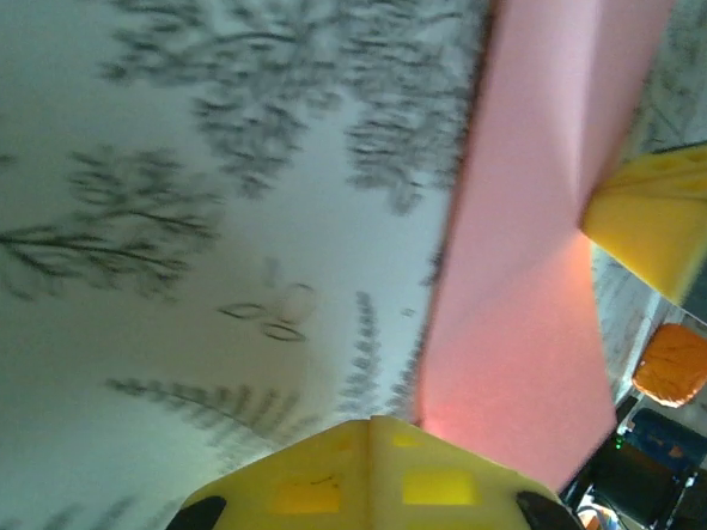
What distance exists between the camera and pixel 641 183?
0.482 feet

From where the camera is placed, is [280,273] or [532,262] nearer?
[280,273]

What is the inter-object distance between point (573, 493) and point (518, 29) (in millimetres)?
457

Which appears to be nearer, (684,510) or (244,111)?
(244,111)

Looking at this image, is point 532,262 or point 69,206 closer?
point 69,206

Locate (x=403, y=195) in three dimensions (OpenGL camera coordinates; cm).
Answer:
(0.9, 1.2, -8.3)

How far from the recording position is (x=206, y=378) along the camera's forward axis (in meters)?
0.068

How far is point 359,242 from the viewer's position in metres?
0.080

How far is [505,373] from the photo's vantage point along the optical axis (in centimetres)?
16.5

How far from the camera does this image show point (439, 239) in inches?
3.86

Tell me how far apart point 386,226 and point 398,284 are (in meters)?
0.015

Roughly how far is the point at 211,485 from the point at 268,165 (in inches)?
1.81

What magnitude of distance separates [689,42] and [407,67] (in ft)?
0.502

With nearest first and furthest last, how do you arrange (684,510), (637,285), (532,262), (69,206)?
1. (69,206)
2. (532,262)
3. (637,285)
4. (684,510)

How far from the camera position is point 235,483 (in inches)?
2.63

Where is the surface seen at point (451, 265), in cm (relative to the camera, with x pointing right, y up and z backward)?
(2.2, 0.0, -10.6)

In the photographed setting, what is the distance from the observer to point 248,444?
8.1 centimetres

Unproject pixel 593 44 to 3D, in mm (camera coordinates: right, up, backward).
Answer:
(59, 54, -113)

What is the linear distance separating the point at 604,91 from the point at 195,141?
0.121 meters

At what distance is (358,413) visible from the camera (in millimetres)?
103

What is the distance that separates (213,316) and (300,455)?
28 millimetres

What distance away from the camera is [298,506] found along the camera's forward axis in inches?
2.83

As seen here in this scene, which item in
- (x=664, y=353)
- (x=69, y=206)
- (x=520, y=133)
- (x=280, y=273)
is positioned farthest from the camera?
(x=664, y=353)
